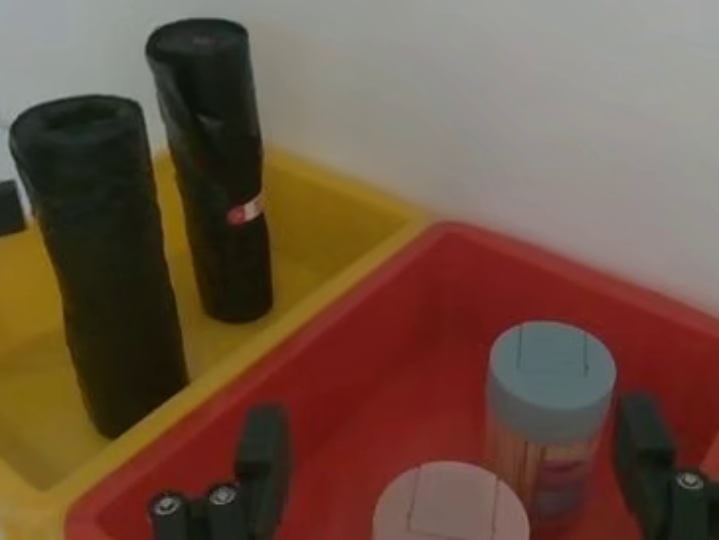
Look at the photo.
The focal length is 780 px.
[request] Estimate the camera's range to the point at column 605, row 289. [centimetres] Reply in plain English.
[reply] I'd say 35.8 centimeters.
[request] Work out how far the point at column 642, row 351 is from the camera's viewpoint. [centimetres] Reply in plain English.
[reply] It's 35.6 centimeters away.
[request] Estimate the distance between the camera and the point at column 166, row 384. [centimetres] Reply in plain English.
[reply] Approximately 36.1 centimeters.
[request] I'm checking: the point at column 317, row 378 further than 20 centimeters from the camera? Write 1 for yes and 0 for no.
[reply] 1
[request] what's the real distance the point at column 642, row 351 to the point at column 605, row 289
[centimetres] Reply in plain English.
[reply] Best guess: 3.3 centimeters.
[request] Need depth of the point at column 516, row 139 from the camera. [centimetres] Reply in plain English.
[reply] About 37.7 centimeters from the camera.
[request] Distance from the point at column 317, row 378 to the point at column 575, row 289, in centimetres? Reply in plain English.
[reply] I get 12.9 centimeters.
